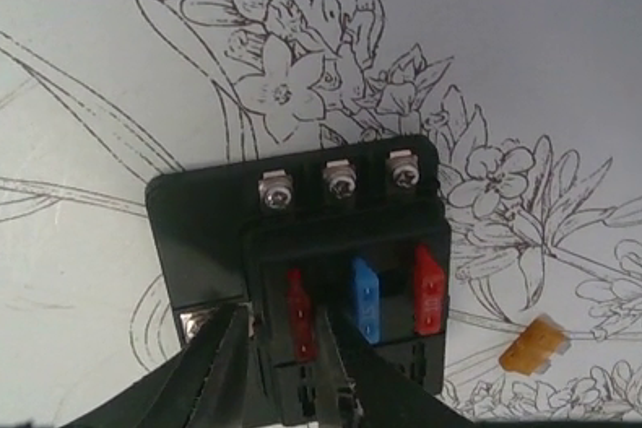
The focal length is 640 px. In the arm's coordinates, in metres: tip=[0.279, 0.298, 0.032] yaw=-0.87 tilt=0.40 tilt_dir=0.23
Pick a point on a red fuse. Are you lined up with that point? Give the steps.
Red fuse: pixel (431, 279)
Going straight down, the gripper lands at: (263, 311)
Error right in the image ~ 0.038 m
Error up in the image ~ 0.010 m
Image right, in the arm's axes = (cos(yaw), sin(yaw)) = (cos(-0.87), sin(-0.87)) = (0.645, -0.764)
Image up, in the arm's axes = (-sin(yaw), cos(yaw)) = (0.764, 0.645)
Move = error right * image right + error up * image up = 0.038 * (0.645, -0.764) + 0.010 * (0.764, 0.645) = (0.032, -0.023) m
Goal = tip + move = (0.279, 0.298) + (0.032, -0.023) = (0.311, 0.275) m
Distance to move = sqrt(0.032**2 + (-0.023)**2) = 0.039 m
Lined up (within 0.02 m)? 0.039 >= 0.02, so no
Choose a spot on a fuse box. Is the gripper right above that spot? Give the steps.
Fuse box: pixel (290, 235)
Going straight down, the gripper lands at: (263, 311)
Error right in the image ~ 0.007 m
Error up in the image ~ 0.018 m
Image right, in the arm's axes = (cos(yaw), sin(yaw)) = (cos(-0.87), sin(-0.87)) = (0.645, -0.764)
Image up, in the arm's axes = (-sin(yaw), cos(yaw)) = (0.764, 0.645)
Move = error right * image right + error up * image up = 0.007 * (0.645, -0.764) + 0.018 * (0.764, 0.645) = (0.018, 0.006) m
Goal = tip + move = (0.279, 0.298) + (0.018, 0.006) = (0.297, 0.304) m
Distance to move = sqrt(0.018**2 + 0.006**2) = 0.019 m
Lined up (within 0.02 m)? 0.019 < 0.02, so yes
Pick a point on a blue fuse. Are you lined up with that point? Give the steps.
Blue fuse: pixel (366, 280)
Going straight down, the gripper lands at: (263, 311)
Error right in the image ~ 0.022 m
Error up in the image ~ 0.011 m
Image right, in the arm's axes = (cos(yaw), sin(yaw)) = (cos(-0.87), sin(-0.87)) = (0.645, -0.764)
Image up, in the arm's axes = (-sin(yaw), cos(yaw)) = (0.764, 0.645)
Move = error right * image right + error up * image up = 0.022 * (0.645, -0.764) + 0.011 * (0.764, 0.645) = (0.023, -0.010) m
Goal = tip + move = (0.279, 0.298) + (0.023, -0.010) = (0.302, 0.288) m
Distance to move = sqrt(0.023**2 + (-0.010)**2) = 0.025 m
Lined up (within 0.02 m)? 0.025 >= 0.02, so no
